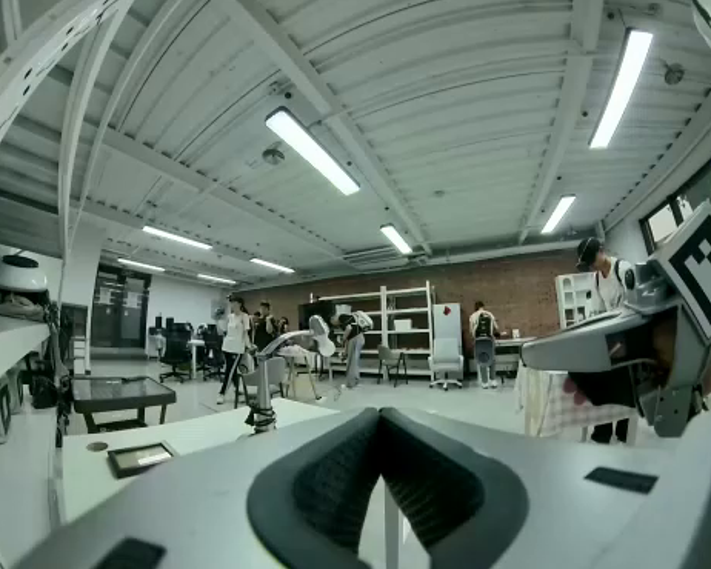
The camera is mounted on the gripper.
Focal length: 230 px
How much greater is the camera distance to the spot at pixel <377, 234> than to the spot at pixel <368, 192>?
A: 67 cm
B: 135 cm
B: 135 cm
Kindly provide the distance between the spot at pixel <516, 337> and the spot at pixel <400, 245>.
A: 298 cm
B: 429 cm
A: 298 cm
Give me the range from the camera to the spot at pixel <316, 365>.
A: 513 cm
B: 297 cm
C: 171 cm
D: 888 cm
A: 513 cm
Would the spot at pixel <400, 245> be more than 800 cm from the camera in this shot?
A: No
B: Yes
A: No
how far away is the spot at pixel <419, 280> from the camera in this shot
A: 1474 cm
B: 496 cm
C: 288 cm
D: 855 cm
B: 496 cm
